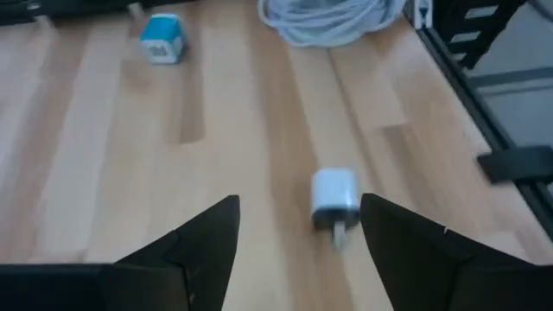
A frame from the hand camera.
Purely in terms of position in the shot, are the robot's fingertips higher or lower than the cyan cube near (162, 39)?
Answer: lower
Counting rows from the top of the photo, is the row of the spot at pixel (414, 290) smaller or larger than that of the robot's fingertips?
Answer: larger
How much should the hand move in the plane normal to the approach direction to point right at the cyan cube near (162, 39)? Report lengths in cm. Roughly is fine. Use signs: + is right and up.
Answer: [-12, 7]
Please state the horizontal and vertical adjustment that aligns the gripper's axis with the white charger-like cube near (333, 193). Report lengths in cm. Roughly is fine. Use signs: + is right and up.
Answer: [3, -3]
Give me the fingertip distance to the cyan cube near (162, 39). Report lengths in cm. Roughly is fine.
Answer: 24
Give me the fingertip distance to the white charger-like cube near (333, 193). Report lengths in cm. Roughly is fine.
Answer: 7
